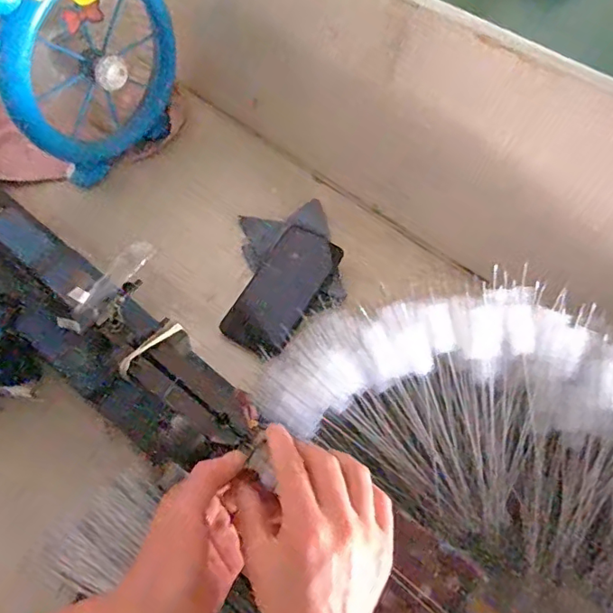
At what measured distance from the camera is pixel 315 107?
677mm

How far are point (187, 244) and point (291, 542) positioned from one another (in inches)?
19.83

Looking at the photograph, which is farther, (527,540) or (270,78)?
(270,78)

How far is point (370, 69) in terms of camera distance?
0.58m

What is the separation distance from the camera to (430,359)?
1.406 ft

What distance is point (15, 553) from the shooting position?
0.46m

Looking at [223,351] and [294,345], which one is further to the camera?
[223,351]

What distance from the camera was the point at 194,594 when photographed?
13.34 inches

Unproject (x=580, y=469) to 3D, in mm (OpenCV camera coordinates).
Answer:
(237, 140, 467)

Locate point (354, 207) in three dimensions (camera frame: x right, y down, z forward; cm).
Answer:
(6.4, -13.9, 70.8)

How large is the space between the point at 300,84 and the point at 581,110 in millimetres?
356

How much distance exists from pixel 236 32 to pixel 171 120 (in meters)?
0.15

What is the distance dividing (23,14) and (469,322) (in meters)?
0.53

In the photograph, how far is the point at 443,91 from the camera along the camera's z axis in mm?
526

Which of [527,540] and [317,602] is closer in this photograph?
[317,602]

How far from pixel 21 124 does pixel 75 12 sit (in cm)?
14.1

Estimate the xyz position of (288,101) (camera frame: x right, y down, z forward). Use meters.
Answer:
(-0.027, -0.284, 0.697)

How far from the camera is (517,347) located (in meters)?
0.43

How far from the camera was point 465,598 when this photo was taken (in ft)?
1.40

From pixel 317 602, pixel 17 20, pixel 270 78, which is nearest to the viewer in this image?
pixel 317 602

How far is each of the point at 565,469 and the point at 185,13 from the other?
27.43 inches

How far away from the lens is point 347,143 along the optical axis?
2.223 feet

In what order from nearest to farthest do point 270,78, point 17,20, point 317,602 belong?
1. point 317,602
2. point 17,20
3. point 270,78
